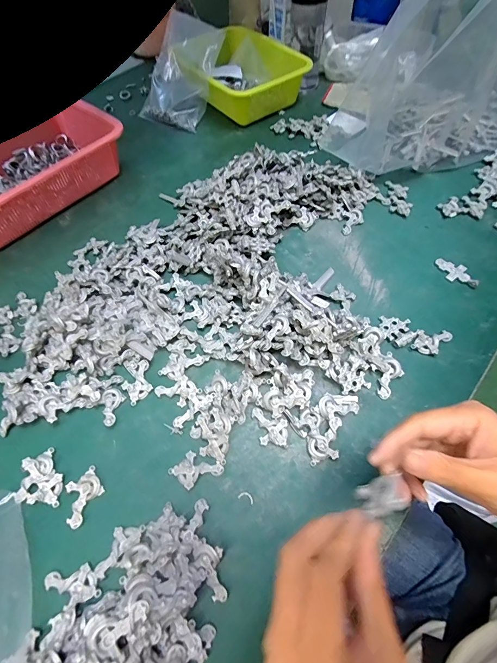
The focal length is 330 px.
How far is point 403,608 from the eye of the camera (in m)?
0.334

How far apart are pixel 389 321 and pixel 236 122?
0.529 meters

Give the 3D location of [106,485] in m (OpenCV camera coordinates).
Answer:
(-0.139, 0.151, 0.326)

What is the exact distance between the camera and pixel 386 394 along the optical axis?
0.354m

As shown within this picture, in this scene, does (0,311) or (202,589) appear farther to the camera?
(0,311)

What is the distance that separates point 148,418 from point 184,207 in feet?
1.116

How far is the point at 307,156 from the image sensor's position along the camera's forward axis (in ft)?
1.757

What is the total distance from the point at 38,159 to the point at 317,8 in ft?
1.996

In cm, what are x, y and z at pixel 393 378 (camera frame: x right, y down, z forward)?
(15.8, 5.1, 36.1)

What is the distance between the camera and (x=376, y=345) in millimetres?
379

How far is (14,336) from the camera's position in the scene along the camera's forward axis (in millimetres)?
418

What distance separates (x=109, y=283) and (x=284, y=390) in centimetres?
26.7

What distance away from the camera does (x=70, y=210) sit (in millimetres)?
554

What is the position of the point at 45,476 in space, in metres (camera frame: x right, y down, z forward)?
(-0.199, 0.142, 0.325)

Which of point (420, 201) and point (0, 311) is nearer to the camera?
point (0, 311)

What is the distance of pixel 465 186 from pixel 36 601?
2.422 feet

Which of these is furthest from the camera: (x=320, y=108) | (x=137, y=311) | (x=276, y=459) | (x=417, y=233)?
(x=320, y=108)

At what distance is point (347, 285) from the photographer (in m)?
0.436

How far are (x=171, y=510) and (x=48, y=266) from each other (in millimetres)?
382

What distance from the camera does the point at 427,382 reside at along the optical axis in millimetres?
360

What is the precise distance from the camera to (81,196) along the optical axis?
567 millimetres

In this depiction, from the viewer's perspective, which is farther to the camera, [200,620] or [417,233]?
[417,233]

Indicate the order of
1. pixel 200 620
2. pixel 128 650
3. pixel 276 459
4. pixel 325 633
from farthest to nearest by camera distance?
pixel 276 459 → pixel 200 620 → pixel 128 650 → pixel 325 633
